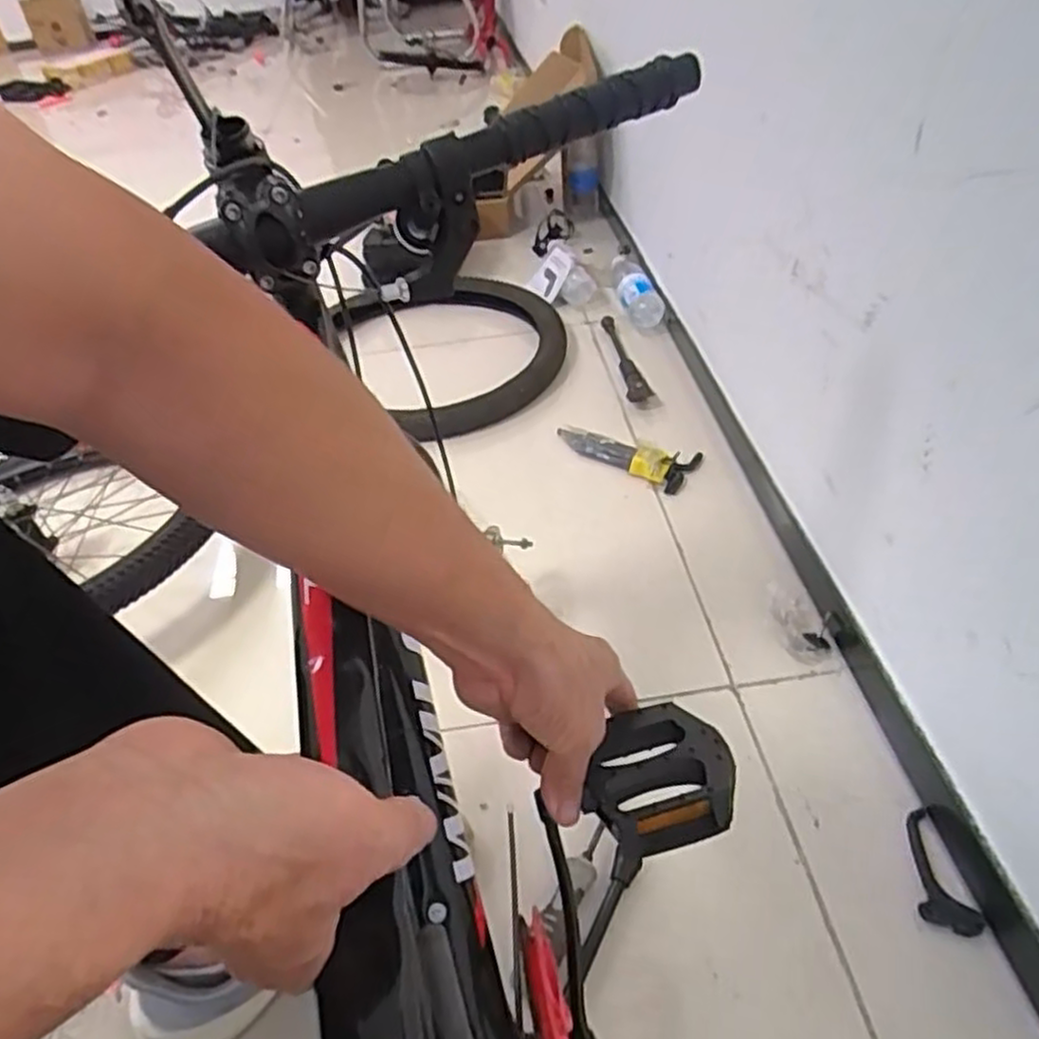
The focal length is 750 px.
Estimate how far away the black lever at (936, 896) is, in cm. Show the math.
Endpoints: (921, 807), (968, 938)
True size ≈ 11.7 cm
Apparent size = √((968 - 921)² + (938 - 807)²) = 139 px
Depth = focal length × true size / apparent size = 750 × 11.7 / 139 = 63.1 cm
